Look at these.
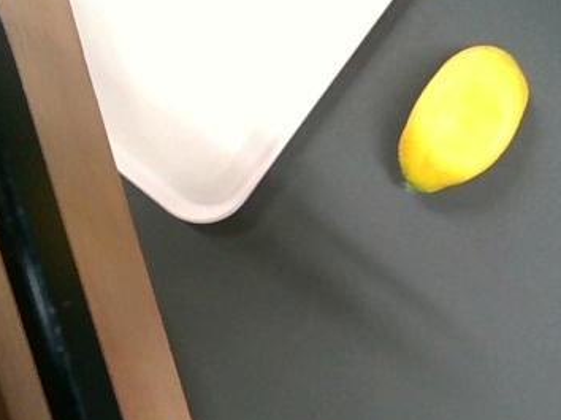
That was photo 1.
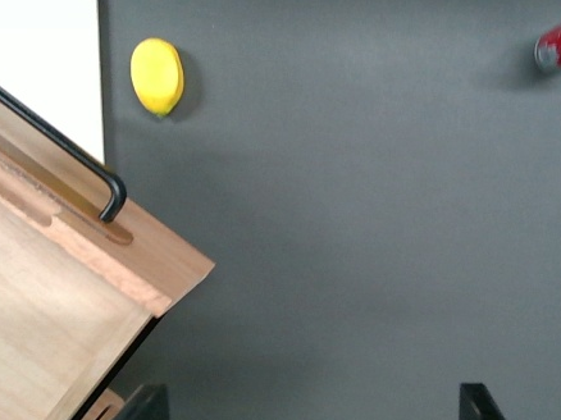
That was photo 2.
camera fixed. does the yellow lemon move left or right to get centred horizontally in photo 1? left
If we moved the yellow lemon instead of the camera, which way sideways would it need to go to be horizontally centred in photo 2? right
